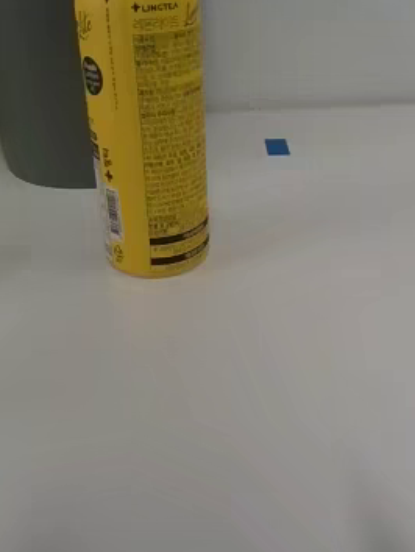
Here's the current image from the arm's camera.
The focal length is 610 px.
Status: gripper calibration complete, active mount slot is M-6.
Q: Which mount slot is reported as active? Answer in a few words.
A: Slot M-6
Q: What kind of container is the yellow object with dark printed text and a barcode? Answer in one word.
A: Bottle
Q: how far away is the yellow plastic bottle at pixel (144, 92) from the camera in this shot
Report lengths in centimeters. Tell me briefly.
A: Around 29.5 centimeters.
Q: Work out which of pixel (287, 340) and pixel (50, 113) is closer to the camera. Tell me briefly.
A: Pixel (287, 340), by the look of it.
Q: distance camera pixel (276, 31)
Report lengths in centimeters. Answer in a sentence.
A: The depth is 57.5 centimeters.
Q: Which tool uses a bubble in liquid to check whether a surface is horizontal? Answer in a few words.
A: A spirit level
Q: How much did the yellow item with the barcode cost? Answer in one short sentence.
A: I can't tell its price from the photo.
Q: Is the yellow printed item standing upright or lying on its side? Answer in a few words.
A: Standing upright
